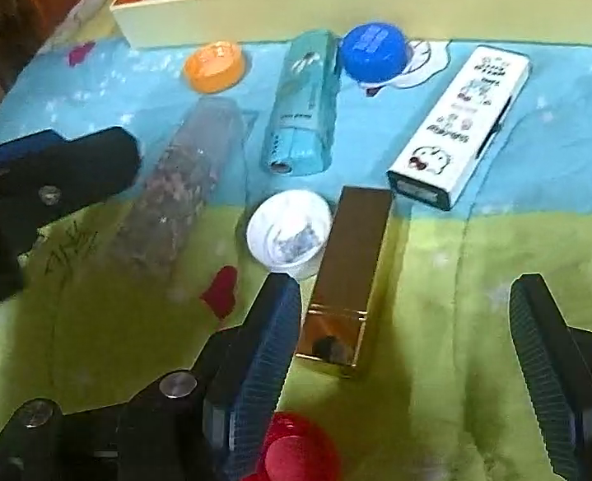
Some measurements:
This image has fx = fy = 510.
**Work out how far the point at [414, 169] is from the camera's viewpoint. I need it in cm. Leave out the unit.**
17.3

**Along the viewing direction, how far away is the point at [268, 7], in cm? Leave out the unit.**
23.2

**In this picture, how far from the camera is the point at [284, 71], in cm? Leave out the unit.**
22.8

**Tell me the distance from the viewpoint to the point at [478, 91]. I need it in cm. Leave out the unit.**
18.3

